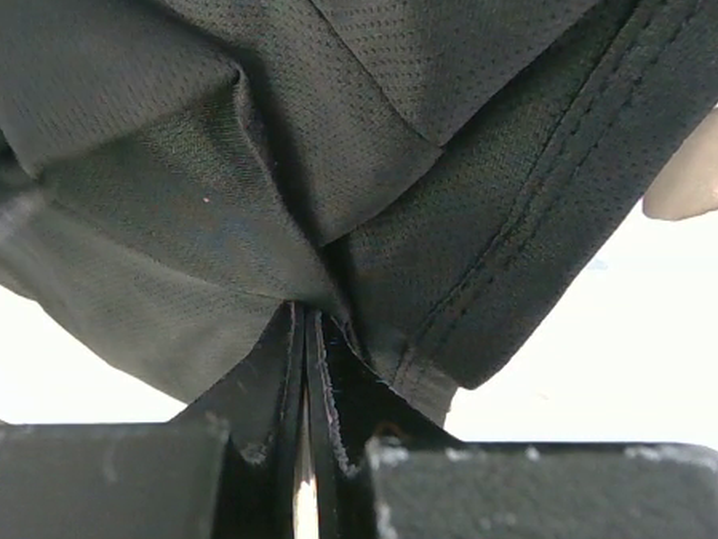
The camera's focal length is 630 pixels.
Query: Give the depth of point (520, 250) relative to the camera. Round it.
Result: ~4 inches
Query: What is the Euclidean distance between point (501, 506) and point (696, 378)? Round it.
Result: ~4 inches
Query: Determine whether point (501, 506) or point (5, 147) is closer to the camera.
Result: point (501, 506)
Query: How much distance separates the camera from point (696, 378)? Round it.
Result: ~4 inches
